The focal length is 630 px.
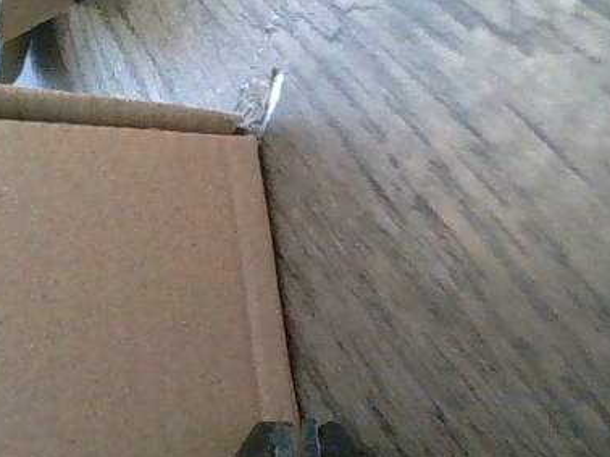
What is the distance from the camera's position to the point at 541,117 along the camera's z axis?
7.1 centimetres

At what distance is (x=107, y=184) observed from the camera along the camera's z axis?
9.6 cm

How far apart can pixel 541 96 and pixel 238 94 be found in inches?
2.86

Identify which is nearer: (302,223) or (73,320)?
(73,320)

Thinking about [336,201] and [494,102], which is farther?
[336,201]

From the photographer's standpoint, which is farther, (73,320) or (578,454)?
(73,320)

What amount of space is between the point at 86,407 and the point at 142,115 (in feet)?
0.168

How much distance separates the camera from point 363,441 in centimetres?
9.4

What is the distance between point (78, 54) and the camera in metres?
0.237

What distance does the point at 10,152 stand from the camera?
88mm

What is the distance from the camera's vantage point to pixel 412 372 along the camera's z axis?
0.086m

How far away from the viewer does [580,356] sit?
0.066 meters

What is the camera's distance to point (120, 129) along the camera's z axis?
101 mm

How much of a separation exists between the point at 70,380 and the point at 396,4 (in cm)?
6.9

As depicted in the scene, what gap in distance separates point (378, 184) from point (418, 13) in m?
0.024

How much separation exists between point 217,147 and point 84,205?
0.029 meters

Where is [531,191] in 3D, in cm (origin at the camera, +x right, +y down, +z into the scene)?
(2.6, -0.4, 7.2)

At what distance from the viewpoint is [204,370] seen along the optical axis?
95 mm

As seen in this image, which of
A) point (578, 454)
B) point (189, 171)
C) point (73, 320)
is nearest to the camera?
point (578, 454)

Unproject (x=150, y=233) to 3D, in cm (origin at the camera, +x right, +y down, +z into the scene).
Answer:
(-2.4, 0.1, 9.8)

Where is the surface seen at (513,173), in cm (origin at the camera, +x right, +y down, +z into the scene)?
(2.4, -0.6, 7.4)

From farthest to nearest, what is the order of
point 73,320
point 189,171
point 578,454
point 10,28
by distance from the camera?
point 10,28 → point 189,171 → point 73,320 → point 578,454
